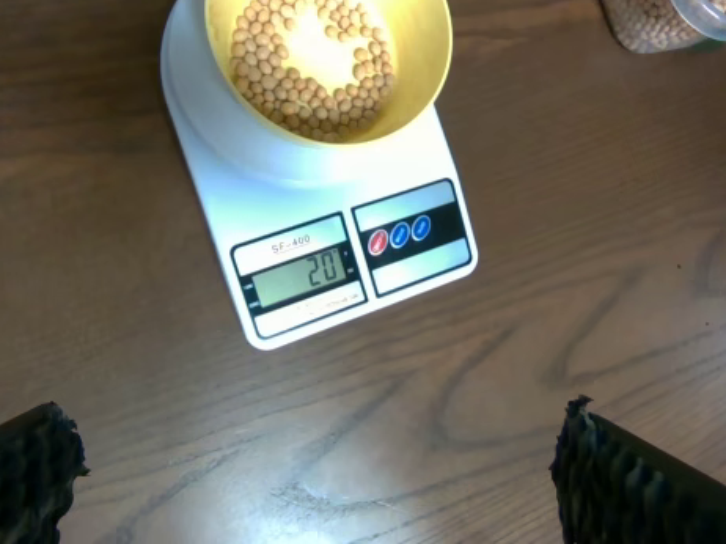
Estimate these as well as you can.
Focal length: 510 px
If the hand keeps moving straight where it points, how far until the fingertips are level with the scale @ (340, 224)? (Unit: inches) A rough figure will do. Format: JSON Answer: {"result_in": 8}
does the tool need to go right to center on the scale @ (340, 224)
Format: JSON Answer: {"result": true}
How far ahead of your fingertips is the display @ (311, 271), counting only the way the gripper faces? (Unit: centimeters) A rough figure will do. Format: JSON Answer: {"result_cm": 19}
